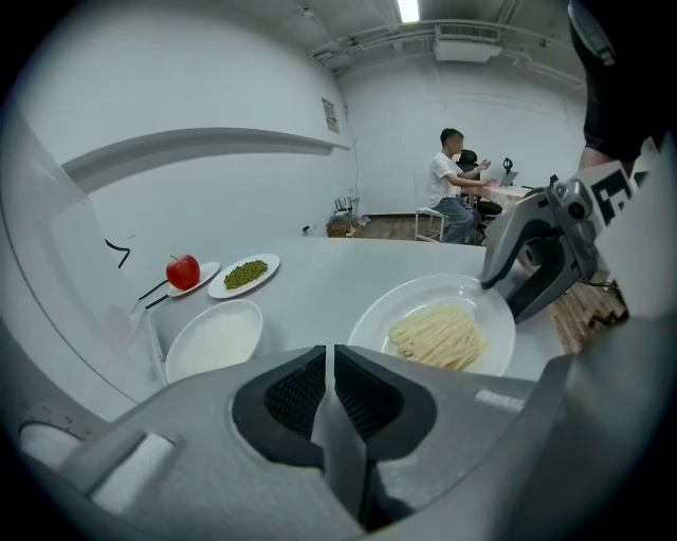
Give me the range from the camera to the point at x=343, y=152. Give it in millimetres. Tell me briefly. Depth: 2575 mm.
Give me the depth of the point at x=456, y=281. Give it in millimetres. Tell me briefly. Roughly 163 mm.
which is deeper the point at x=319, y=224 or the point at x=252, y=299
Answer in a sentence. I think the point at x=319, y=224.
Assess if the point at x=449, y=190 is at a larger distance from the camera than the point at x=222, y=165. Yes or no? Yes
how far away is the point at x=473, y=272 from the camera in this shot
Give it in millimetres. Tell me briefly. Around 187 mm.
